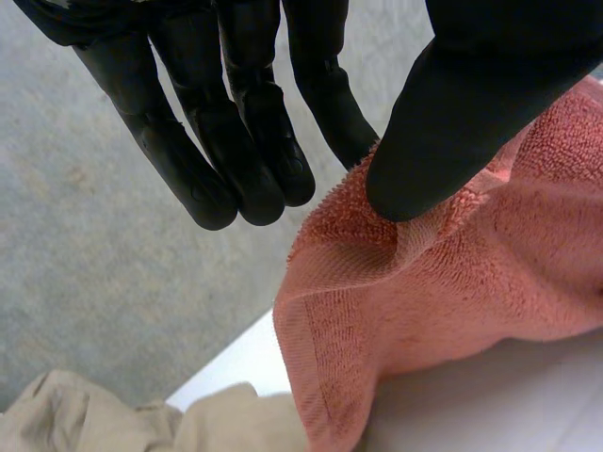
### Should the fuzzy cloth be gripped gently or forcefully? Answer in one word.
Gently

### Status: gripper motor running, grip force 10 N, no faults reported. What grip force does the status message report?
10 N

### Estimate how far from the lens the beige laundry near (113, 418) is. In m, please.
0.406 metres

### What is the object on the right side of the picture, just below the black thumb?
A coral-pink towel

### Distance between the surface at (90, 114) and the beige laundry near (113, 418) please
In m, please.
0.460 metres

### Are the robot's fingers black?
Yes, they're black

